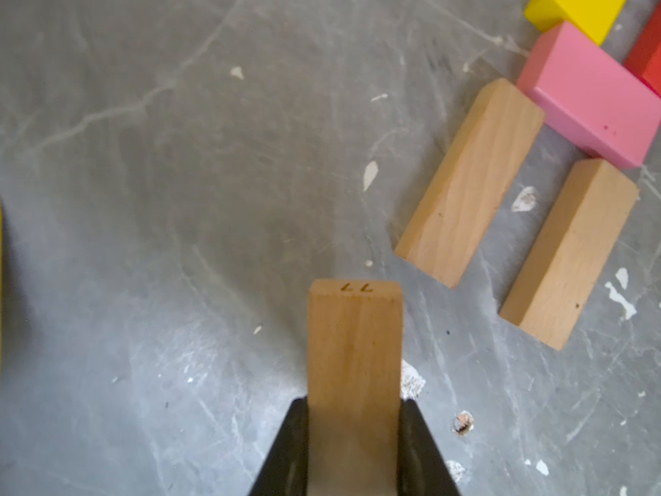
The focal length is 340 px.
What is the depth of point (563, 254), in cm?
14.0
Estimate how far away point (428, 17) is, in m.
0.134
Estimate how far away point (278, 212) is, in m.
0.128
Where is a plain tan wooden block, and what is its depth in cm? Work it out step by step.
Location: (482, 160)
Edges: (423, 271), (520, 92)
Size in pixels = sqrt((520 - 423)^2 + (271 - 92)^2) = 204 px
Real size ≈ 7.4 cm
Distance = focal length * real size / size in pixels = 340 * 7.4 / 204 = 12.3 cm
